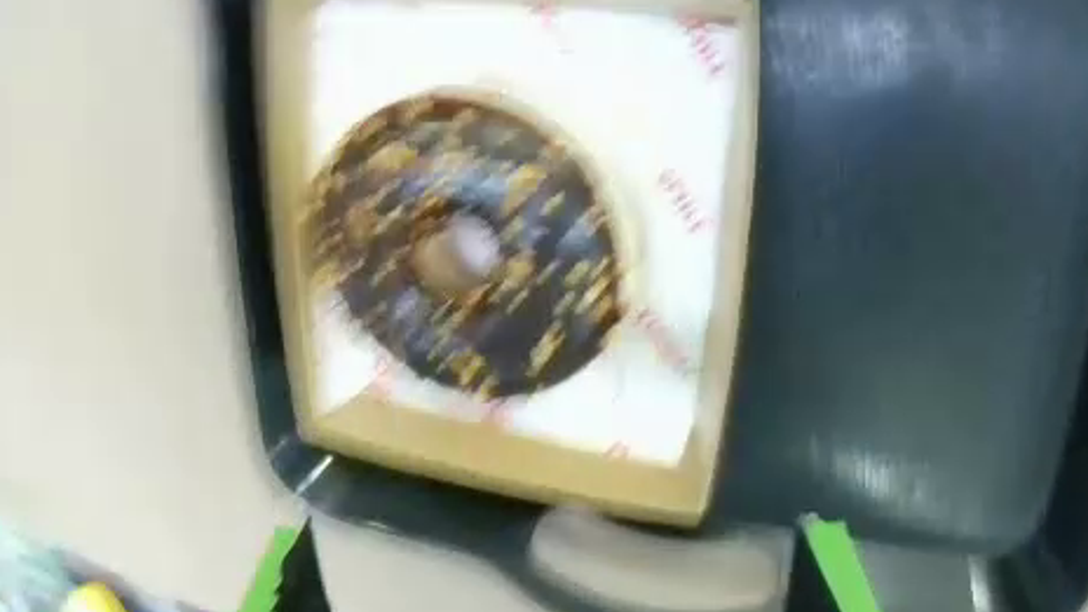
Is the breadth of the chocolate donut at pixel (460,233) smaller than 0.2m? True or false?
True
